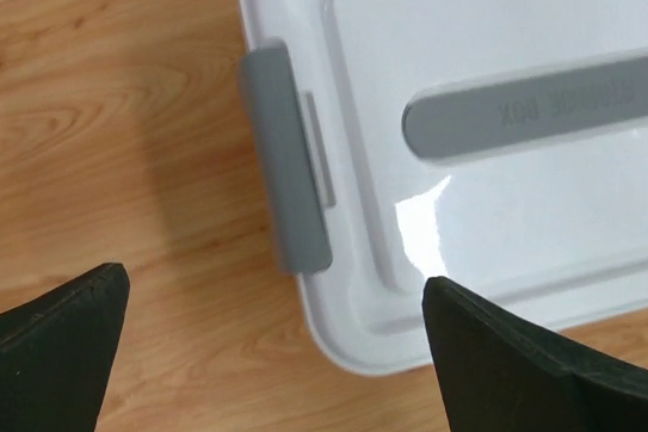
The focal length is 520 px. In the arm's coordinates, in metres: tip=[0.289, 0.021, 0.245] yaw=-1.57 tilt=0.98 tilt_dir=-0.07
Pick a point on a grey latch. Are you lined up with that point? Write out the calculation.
Grey latch: pixel (271, 104)
Where the gripper would land if it went straight down: (245, 273)
Gap right in the image: about 0.005 m
Gap up in the image: about 0.077 m
Image right, in the arm's axes = (cos(yaw), sin(yaw)) = (cos(-1.57), sin(-1.57)) = (0.001, -1.000)
Image up, in the arm's axes = (-sin(yaw), cos(yaw)) = (1.000, 0.001)
Move = gap right * image right + gap up * image up = 0.005 * (0.001, -1.000) + 0.077 * (1.000, 0.001) = (0.077, -0.005) m
New position = tip + move = (0.289, 0.021) + (0.077, -0.005) = (0.366, 0.016) m
Distance to move = sqrt(0.077^2 + (-0.005)^2) = 0.077 m
Lined up (within 0.02 m)? 0.077 >= 0.02, so no
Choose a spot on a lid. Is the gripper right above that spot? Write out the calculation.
Lid: pixel (520, 88)
Where the gripper would land if it went straight down: (245, 273)
Gap right in the image: about 0.124 m
Gap up in the image: about 0.091 m
Image right, in the arm's axes = (cos(yaw), sin(yaw)) = (cos(-1.57), sin(-1.57)) = (0.001, -1.000)
Image up, in the arm's axes = (-sin(yaw), cos(yaw)) = (1.000, 0.001)
Move = gap right * image right + gap up * image up = 0.124 * (0.001, -1.000) + 0.091 * (1.000, 0.001) = (0.091, -0.124) m
New position = tip + move = (0.289, 0.021) + (0.091, -0.124) = (0.380, -0.103) m
Distance to move = sqrt(0.091^2 + (-0.124)^2) = 0.154 m
Lined up (within 0.02 m)? 0.154 >= 0.02, so no
